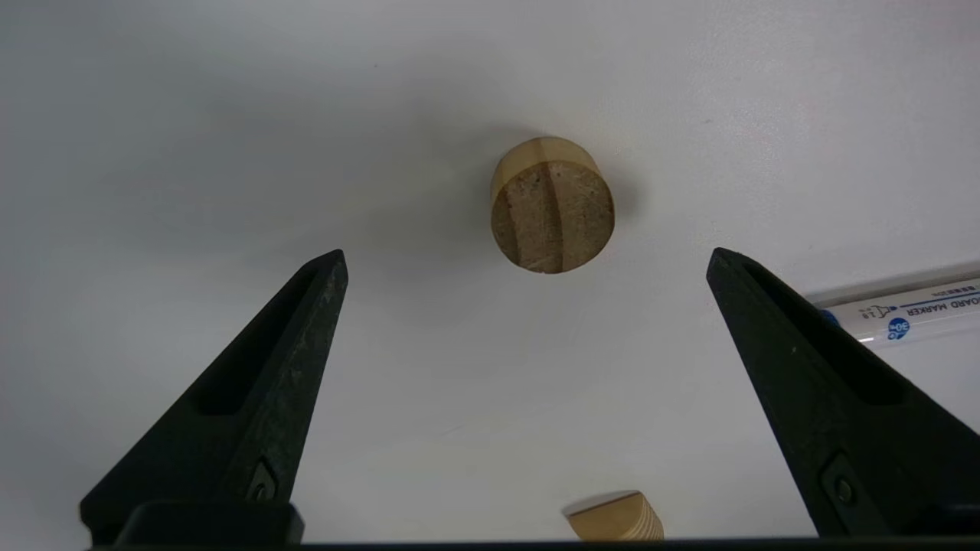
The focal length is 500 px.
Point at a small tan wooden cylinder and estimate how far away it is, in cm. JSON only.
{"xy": [553, 216], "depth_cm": 12.7}
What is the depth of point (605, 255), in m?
0.157
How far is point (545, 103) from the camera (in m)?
0.133
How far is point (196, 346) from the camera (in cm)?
17.7
